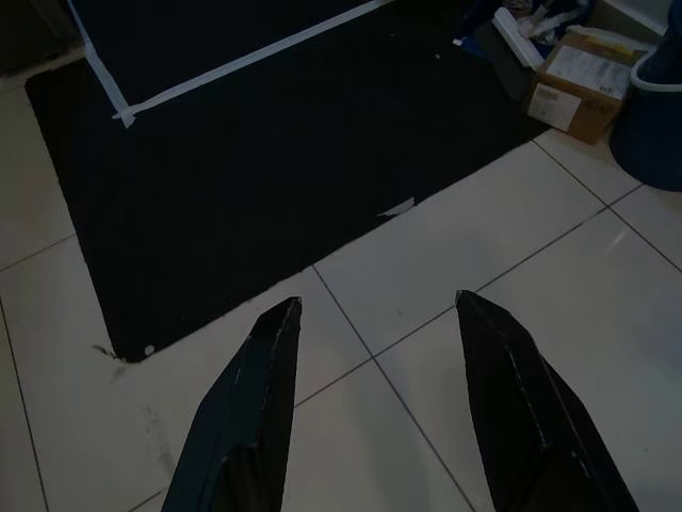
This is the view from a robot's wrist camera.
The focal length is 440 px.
Question: Quick sanity check: the black mat seen at (246, 171) more than 55 cm out from the camera?
Answer: yes

Question: what depth is the spot at (336, 365) at
Give it in centimeters. Digits only.
Answer: 75.4

Question: which is deeper the spot at (225, 76) or the spot at (345, 381)
Answer: spot at (225, 76)

Question: Roughly how far is the black mat seen at (246, 171) from the spot at (225, 76) in the actual scene, in centimeters? Digits only.
Answer: 32.4

Question: Which is closer to where the photo was taken from, the spot at (501, 250) or the spot at (32, 104)?
Answer: spot at (501, 250)

Question: How far does the camera sit from the spot at (372, 305), in centimeters? Digits only.
Answer: 80.0

Question: How far from the camera would you say the spot at (442, 66) is, in centimeters? Digits only.
Answer: 107.7

